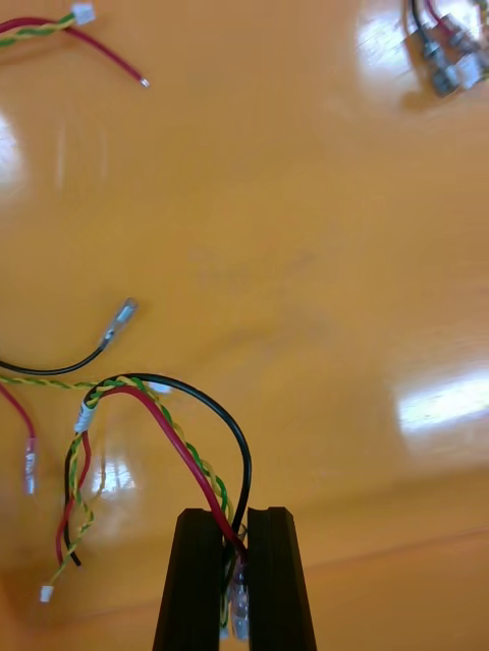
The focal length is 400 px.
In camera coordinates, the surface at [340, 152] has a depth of 0.140 m.
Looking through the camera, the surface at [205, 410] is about 0.167 m away.
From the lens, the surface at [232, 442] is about 0.174 m away.
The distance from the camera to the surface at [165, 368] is 0.159 m.
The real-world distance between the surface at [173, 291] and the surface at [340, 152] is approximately 0.077 m.
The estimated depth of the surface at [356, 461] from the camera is 0.183 m.
